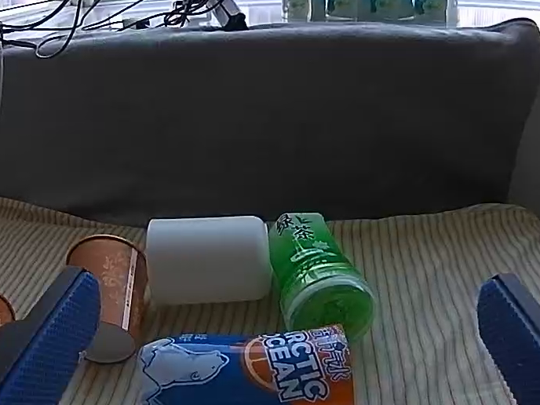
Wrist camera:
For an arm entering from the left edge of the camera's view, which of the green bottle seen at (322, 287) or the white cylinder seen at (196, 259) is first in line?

the white cylinder

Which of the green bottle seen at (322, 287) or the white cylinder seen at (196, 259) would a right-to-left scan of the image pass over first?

the green bottle

